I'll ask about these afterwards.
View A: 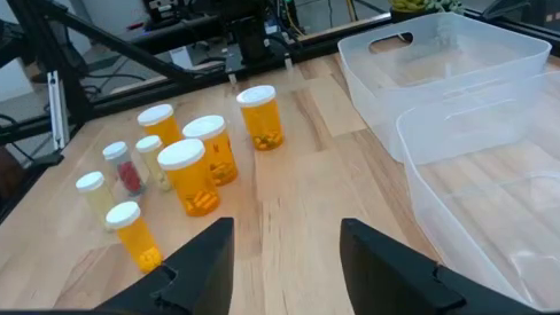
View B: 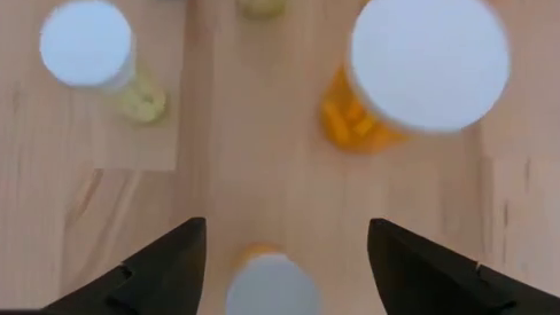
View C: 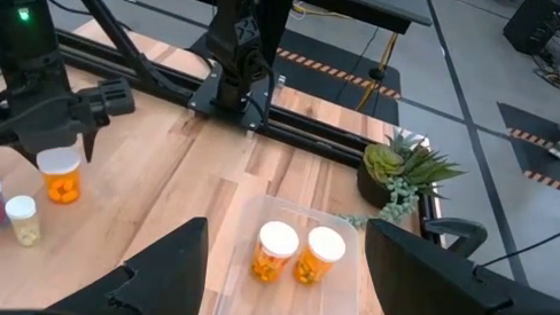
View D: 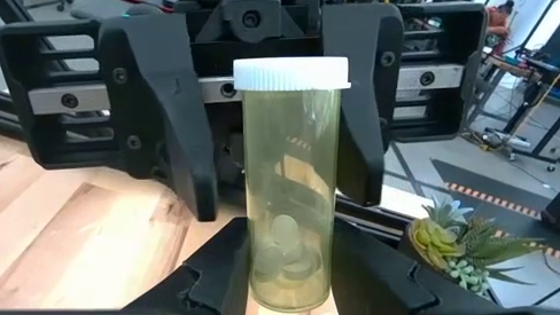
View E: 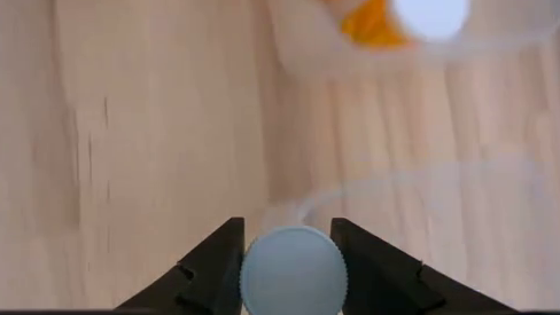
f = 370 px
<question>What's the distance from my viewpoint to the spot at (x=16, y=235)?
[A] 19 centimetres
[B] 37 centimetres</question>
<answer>[A] 19 centimetres</answer>
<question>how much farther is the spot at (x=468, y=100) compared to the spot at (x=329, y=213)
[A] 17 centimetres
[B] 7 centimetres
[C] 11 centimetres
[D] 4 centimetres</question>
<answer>[D] 4 centimetres</answer>
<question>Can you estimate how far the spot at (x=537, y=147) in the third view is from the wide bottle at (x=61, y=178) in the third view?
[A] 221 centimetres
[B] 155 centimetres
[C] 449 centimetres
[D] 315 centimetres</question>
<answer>[D] 315 centimetres</answer>
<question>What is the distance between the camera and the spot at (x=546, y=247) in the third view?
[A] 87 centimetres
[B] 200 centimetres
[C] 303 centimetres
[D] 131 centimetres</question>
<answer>[B] 200 centimetres</answer>
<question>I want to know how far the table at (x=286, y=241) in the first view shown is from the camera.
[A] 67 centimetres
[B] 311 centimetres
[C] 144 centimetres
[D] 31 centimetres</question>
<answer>[D] 31 centimetres</answer>
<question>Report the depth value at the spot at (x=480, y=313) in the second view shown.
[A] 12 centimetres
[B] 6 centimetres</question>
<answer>[B] 6 centimetres</answer>
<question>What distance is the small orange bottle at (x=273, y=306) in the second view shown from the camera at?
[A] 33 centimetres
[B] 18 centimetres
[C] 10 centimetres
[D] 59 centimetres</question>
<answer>[C] 10 centimetres</answer>
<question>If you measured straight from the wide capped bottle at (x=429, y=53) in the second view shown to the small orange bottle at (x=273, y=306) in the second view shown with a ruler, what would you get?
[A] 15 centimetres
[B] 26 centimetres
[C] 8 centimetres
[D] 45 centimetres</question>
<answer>[C] 8 centimetres</answer>
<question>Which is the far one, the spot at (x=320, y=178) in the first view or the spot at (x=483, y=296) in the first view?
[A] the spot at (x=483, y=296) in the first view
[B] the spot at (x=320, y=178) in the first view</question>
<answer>[B] the spot at (x=320, y=178) in the first view</answer>
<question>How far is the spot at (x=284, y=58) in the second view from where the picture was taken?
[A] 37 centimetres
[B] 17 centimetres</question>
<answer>[B] 17 centimetres</answer>
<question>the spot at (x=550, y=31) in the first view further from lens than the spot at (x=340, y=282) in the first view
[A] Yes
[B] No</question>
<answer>[A] Yes</answer>
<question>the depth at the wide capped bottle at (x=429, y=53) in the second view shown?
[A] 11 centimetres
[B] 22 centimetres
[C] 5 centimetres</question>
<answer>[A] 11 centimetres</answer>
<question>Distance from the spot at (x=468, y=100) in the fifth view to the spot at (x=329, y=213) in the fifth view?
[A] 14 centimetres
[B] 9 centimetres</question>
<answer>[A] 14 centimetres</answer>
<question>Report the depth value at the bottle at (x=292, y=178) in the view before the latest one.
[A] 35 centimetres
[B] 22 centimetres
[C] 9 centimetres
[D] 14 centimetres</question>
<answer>[C] 9 centimetres</answer>
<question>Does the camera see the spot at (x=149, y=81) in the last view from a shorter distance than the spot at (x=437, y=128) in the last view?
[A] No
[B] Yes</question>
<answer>[B] Yes</answer>
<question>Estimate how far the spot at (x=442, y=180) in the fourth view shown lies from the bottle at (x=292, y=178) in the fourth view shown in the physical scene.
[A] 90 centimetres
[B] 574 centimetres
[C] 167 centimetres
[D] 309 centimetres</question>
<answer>[D] 309 centimetres</answer>
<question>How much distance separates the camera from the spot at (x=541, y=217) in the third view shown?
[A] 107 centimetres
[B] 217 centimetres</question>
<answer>[B] 217 centimetres</answer>
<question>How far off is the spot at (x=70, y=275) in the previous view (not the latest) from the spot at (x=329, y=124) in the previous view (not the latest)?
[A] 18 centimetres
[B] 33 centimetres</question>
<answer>[B] 33 centimetres</answer>
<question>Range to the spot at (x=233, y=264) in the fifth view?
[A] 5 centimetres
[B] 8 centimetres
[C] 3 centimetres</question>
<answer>[B] 8 centimetres</answer>
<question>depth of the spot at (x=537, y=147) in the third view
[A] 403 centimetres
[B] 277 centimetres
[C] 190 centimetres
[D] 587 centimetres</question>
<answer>[B] 277 centimetres</answer>
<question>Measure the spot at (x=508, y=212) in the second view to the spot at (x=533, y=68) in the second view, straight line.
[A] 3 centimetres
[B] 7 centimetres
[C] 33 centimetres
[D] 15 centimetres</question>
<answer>[B] 7 centimetres</answer>
